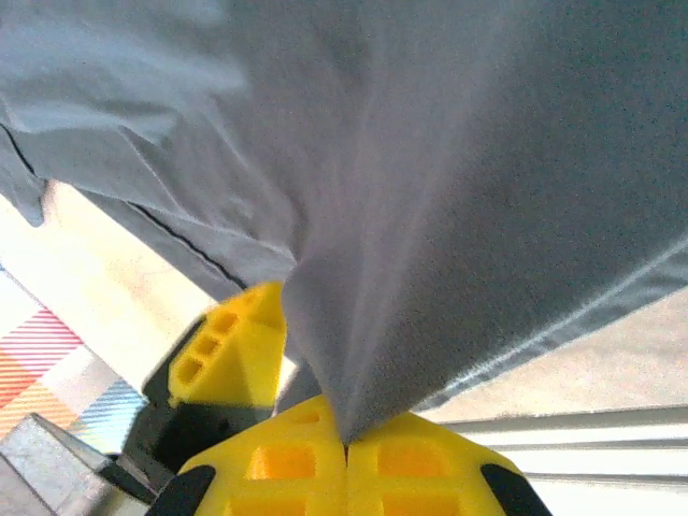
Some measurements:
the spot at pixel (x=169, y=240)/the spot at pixel (x=554, y=346) farther from lens:
The spot at pixel (x=169, y=240)
the spot at pixel (x=295, y=103)/the spot at pixel (x=142, y=180) farther from lens:
The spot at pixel (x=142, y=180)
the spot at pixel (x=538, y=487)/the spot at pixel (x=227, y=312) farther from lens:
The spot at pixel (x=538, y=487)
